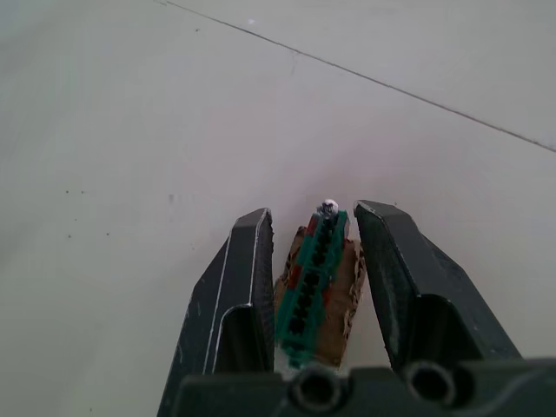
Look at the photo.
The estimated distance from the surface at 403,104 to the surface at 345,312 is 9.9cm.
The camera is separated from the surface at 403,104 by 15.2cm.
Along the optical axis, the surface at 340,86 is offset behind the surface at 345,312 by 6.2cm.
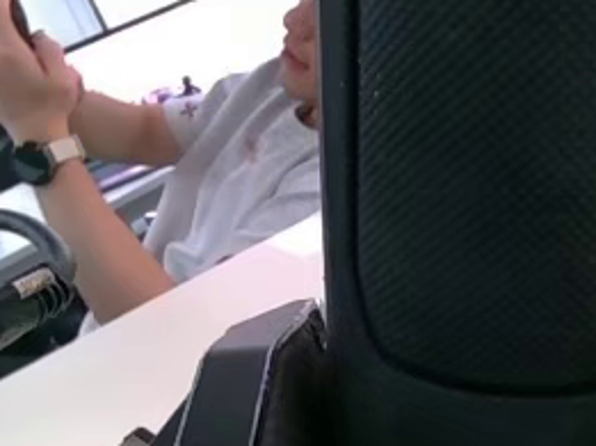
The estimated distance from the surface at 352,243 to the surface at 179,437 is 2.0cm.
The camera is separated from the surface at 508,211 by 6.5cm.
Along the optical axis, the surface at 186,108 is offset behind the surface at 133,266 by 26.1cm.
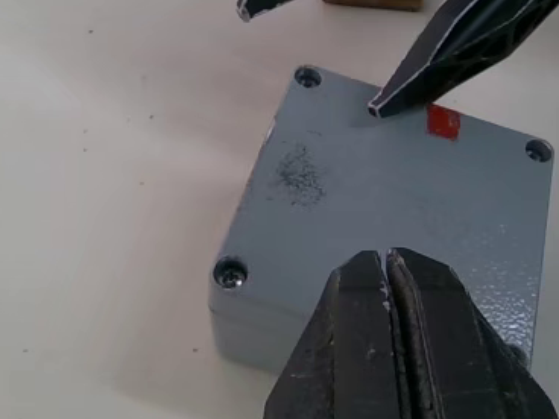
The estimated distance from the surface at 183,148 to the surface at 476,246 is 11.4cm.
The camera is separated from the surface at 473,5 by 15.0cm.
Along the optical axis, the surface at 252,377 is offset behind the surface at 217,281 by 4.0cm.
